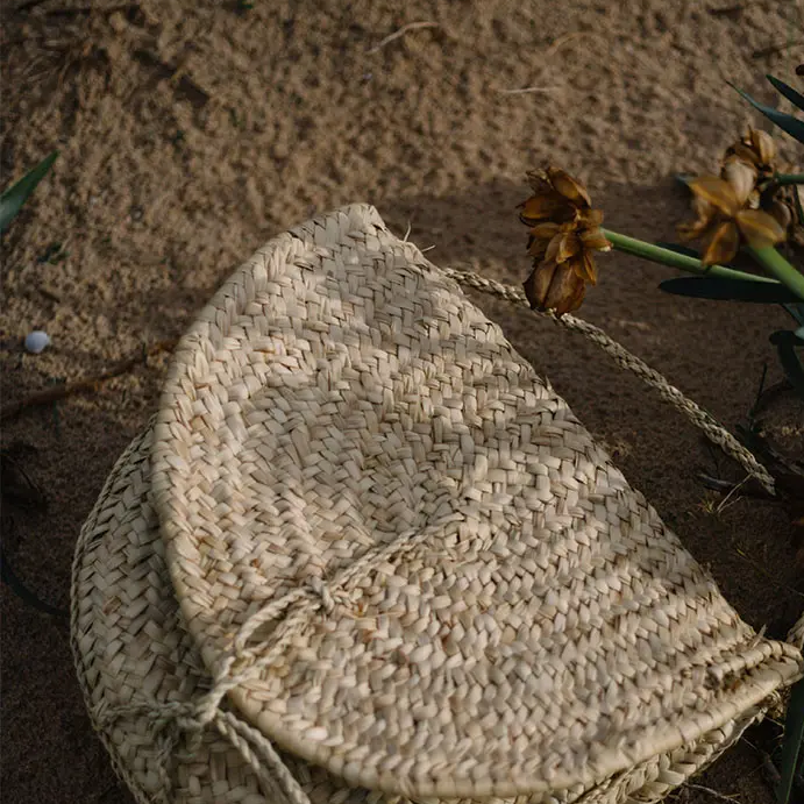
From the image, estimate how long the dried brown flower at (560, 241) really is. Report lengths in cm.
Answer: 4.6 centimetres
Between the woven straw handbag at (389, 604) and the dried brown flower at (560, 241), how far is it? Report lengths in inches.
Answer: 5.1 inches
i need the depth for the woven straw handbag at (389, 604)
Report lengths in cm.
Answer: 53.1 centimetres
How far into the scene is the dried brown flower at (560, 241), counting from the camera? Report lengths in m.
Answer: 0.518 metres
